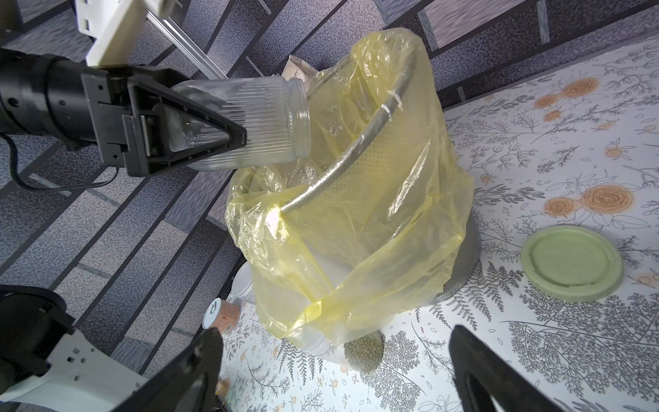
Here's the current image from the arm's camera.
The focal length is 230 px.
Poking the pale green lid seen at (571, 264) so it drifts away from the wide ribbed jar seen at (249, 121): right or left side, as the camera sees it? Left.
Which way should the gripper move sideways to back away from the pale green lid seen at (571, 264), right or left, from the camera's view? Left.
